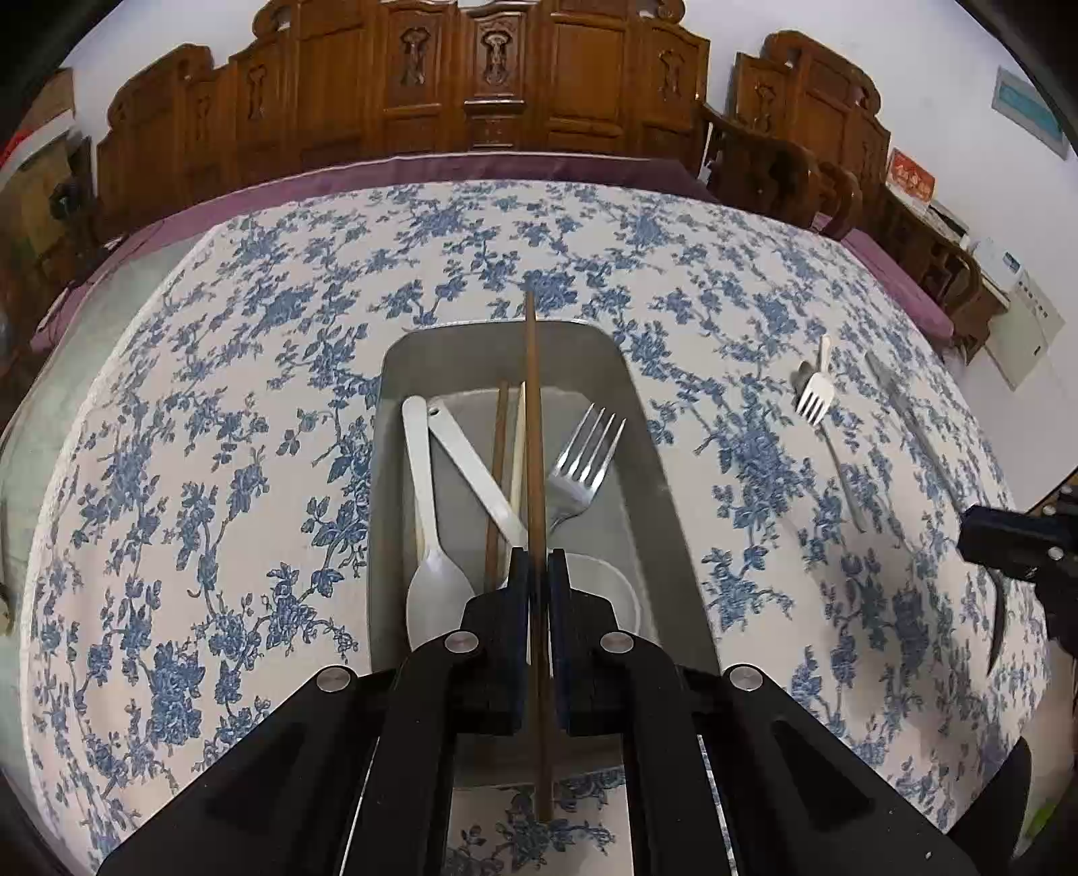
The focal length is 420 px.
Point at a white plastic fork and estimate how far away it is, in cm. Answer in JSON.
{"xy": [817, 397], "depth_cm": 26.5}
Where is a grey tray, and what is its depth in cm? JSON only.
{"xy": [630, 527], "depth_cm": 21.2}
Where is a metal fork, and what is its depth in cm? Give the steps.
Location: (574, 478)
Endpoints: (556, 460), (601, 483)
Apparent size = √((601 - 556)² + (483 - 460)²) = 51 px
True size ≈ 2.7 cm
Depth = focal length · true size / apparent size = 420 · 2.7 / 51 = 22.2 cm
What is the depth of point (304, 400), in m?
0.243
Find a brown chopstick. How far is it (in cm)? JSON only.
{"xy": [492, 567], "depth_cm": 19.4}
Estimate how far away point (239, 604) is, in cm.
16.8
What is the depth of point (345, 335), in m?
0.278
